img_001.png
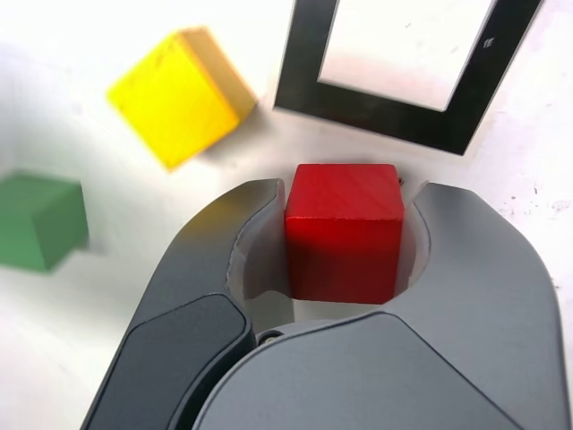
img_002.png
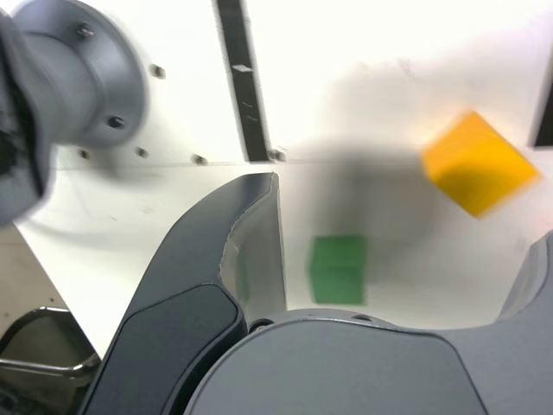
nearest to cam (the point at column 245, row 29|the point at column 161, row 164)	The point at column 245, row 29.
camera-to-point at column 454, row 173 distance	189 mm.
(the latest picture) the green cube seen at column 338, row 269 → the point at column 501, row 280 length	136 mm.
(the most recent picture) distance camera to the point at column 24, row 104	183 mm.
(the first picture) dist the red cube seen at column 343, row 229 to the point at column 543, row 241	148 mm.
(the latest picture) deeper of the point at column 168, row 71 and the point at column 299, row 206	The point at column 299, row 206.
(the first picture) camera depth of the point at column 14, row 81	178 mm.
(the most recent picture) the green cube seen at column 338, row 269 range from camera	245 mm.
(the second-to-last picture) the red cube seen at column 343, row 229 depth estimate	115 mm.
